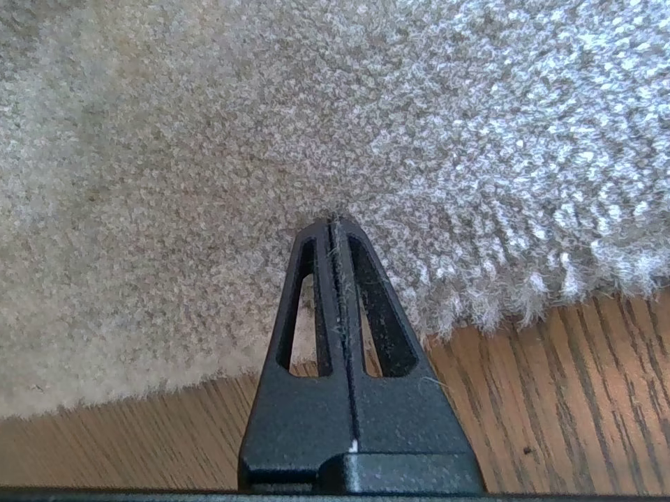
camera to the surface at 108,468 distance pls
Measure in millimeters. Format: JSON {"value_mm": 195}
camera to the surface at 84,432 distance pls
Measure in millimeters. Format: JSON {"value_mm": 196}
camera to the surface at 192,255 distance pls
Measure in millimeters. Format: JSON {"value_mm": 151}
